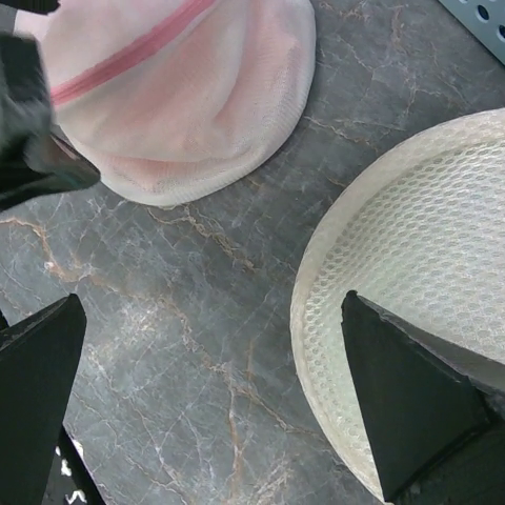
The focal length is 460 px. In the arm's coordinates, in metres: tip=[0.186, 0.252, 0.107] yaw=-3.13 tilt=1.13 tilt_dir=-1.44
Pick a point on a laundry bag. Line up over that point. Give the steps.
Laundry bag: pixel (180, 74)
Going straight down, the gripper lands at: (259, 325)
Offset right in the picture ≈ -0.025 m
Offset up in the picture ≈ 0.114 m
Picture right, in the arm's axes = (cos(yaw), sin(yaw)) = (cos(-3.13), sin(-3.13)) = (-1.000, -0.012)
Picture up, in the arm's axes = (-sin(yaw), cos(yaw)) = (0.012, -1.000)
Move = offset right * picture right + offset up * picture up = -0.025 * (-1.000, -0.012) + 0.114 * (0.012, -1.000) = (0.026, -0.114) m
Goal = tip + move = (0.186, 0.252) + (0.026, -0.114) = (0.212, 0.138) m
Distance to move = sqrt(0.026^2 + (-0.114)^2) = 0.117 m
Lined up to begin with (within 0.02 m)? 0.117 >= 0.02, so no
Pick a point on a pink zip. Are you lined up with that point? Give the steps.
Pink zip: pixel (167, 31)
Going straight down, the gripper lands at: (259, 325)
Offset right in the picture ≈ -0.027 m
Offset up in the picture ≈ 0.128 m
Picture right, in the arm's axes = (cos(yaw), sin(yaw)) = (cos(-3.13), sin(-3.13)) = (-1.000, -0.012)
Picture up, in the arm's axes = (-sin(yaw), cos(yaw)) = (0.012, -1.000)
Move = offset right * picture right + offset up * picture up = -0.027 * (-1.000, -0.012) + 0.128 * (0.012, -1.000) = (0.029, -0.128) m
Goal = tip + move = (0.186, 0.252) + (0.029, -0.128) = (0.215, 0.124) m
Distance to move = sqrt(0.029^2 + (-0.128)^2) = 0.131 m
Lined up (within 0.02 m)? 0.131 >= 0.02, so no
